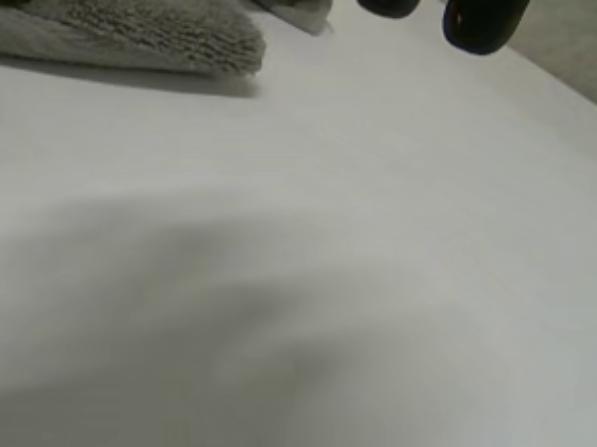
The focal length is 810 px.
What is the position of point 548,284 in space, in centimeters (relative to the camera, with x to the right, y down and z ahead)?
(12.1, 3.0, 42.4)

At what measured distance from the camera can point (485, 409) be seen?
1.099 ft

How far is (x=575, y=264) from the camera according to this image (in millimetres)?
449

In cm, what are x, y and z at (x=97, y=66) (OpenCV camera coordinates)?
(-11.1, -8.7, 43.3)

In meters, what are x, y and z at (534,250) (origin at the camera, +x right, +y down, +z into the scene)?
(0.120, 0.014, 0.445)

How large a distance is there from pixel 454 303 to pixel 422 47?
29.8 cm

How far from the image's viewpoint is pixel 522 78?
0.663 metres

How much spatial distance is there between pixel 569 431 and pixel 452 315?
0.065m

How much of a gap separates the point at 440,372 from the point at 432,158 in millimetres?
174

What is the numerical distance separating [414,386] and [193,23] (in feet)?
0.762

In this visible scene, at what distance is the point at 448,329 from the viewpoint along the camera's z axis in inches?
14.38

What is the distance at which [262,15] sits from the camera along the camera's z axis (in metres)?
0.555

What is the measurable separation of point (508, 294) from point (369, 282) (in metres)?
0.075

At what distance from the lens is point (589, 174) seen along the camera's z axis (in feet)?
1.819

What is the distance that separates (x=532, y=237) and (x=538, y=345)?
0.091 m

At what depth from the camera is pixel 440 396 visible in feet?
1.087

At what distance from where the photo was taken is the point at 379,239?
15.71 inches

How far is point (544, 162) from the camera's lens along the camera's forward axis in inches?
21.45
